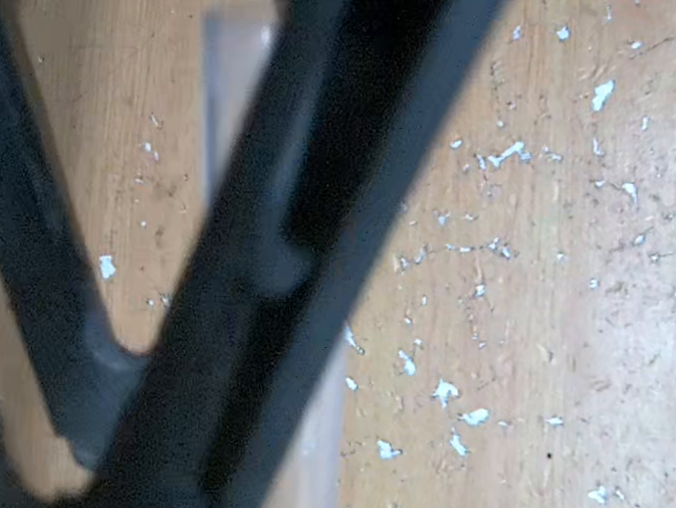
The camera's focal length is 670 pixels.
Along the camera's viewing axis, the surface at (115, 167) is 23 centimeters out.
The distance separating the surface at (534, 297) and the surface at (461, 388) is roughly 4 centimeters.
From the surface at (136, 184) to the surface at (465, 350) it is 12 centimeters.
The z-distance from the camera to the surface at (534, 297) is 23 centimeters.
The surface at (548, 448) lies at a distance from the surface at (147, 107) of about 17 centimeters.
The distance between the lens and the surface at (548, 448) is 22 centimeters.
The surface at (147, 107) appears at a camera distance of 24 centimeters.
